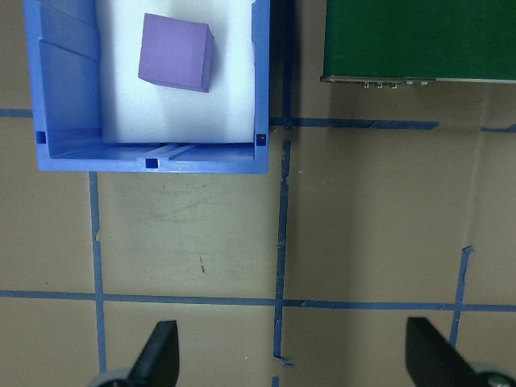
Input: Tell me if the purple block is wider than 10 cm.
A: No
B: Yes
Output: A
